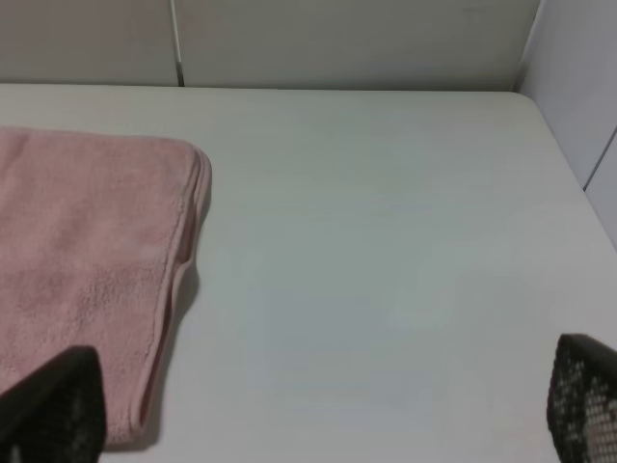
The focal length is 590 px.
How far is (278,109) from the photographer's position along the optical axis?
653mm

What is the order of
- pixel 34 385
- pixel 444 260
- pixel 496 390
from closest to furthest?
pixel 34 385 < pixel 496 390 < pixel 444 260

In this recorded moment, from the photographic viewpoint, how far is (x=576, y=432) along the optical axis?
0.105m

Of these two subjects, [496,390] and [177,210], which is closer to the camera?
[496,390]

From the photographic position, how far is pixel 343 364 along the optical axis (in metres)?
0.429

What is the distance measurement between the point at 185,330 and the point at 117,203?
15.1cm

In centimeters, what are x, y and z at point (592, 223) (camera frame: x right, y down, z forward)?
(26.2, -0.9, 55.2)

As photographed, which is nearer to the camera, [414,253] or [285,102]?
[414,253]

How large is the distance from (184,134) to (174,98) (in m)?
0.069

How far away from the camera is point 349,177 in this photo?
22.67 inches

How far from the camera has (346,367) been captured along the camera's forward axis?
1.401 feet

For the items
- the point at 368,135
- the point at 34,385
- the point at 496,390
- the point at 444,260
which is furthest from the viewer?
the point at 368,135

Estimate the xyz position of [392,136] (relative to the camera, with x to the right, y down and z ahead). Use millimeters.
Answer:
(88, -104, 629)

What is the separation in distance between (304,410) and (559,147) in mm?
412

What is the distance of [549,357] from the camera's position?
445 mm

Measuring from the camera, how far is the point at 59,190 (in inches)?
20.83

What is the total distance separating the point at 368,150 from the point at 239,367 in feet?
0.929

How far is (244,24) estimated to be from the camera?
2.143 ft

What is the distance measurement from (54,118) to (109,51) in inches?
4.16

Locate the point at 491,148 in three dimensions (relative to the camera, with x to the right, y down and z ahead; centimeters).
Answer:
(19.0, -9.0, 62.4)

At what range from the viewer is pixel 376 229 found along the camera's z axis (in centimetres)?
52.8

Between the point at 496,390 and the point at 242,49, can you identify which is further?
the point at 242,49

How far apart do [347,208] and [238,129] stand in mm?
160
